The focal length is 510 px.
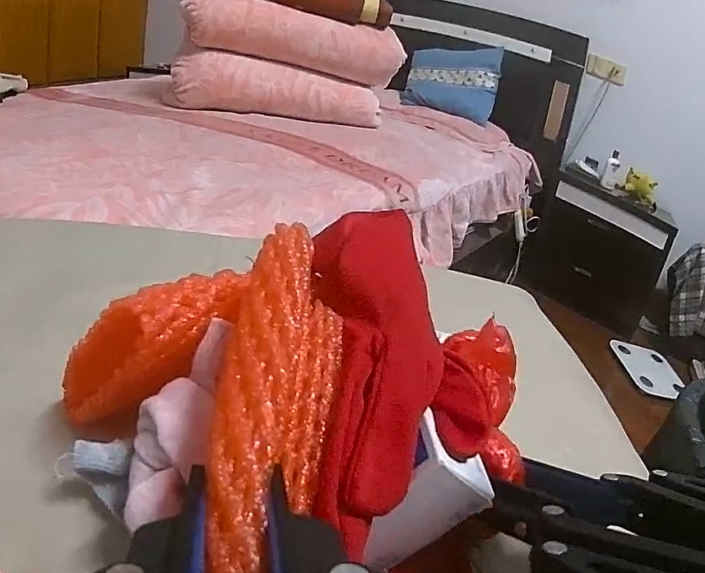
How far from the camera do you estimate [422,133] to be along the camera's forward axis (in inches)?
63.90

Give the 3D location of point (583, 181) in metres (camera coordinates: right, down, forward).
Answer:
(0.860, -0.400, 1.699)

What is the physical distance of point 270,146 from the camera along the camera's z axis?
3.295 ft

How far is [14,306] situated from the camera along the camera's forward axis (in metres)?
0.269

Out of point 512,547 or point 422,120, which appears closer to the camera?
point 512,547

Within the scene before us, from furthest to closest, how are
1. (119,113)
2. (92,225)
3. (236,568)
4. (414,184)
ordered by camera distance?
1. (119,113)
2. (414,184)
3. (92,225)
4. (236,568)

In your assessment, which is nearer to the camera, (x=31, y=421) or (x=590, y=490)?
(x=590, y=490)

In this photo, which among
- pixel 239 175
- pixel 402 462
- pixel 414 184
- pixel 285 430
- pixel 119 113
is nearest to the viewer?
pixel 285 430

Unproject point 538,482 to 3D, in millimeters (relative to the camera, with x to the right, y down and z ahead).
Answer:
(80, 76, 188)

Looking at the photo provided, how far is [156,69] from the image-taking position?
2.797 meters

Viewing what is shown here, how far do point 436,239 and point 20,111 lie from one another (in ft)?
3.720

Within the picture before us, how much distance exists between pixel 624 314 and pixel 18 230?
1.899 m

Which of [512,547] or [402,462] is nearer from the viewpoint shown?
[402,462]

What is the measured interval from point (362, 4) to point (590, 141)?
1.194 m

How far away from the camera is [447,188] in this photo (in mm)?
1169

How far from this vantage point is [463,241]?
132.8cm

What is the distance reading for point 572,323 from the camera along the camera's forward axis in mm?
1718

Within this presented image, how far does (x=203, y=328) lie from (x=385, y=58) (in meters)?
1.384

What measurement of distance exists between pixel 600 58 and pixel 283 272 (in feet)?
7.354

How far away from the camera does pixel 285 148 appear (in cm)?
100.9

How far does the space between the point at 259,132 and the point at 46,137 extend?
46.2 cm

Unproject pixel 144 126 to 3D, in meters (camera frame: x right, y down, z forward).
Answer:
(-0.435, -0.365, 1.009)

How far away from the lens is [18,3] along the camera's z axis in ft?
7.292
